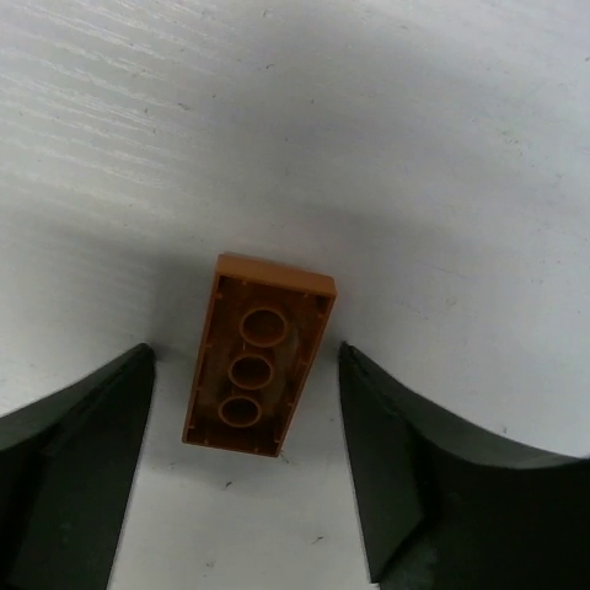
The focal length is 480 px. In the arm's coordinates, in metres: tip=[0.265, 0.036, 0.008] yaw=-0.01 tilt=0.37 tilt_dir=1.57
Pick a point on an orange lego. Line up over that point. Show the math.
Orange lego: at (261, 373)
Spot straight below the gripper: (245, 355)
Error right in the picture ≈ 0.005 m
Error up in the picture ≈ -0.002 m
Picture right, in the arm's axes = (cos(yaw), sin(yaw)) = (cos(-0.01), sin(-0.01)) = (1.000, -0.010)
Picture up, in the arm's axes = (-sin(yaw), cos(yaw)) = (0.010, 1.000)
Move = error right * picture right + error up * picture up = 0.005 * (1.000, -0.010) + (-0.002) * (0.010, 1.000) = (0.005, -0.002) m
Target = tip + move = (0.265, 0.036) + (0.005, -0.002) = (0.270, 0.034) m
Length of the move = sqrt(0.005^2 + (-0.002)^2) = 0.005 m
Lined up already (within 0.02 m)? 0.005 < 0.02, so yes
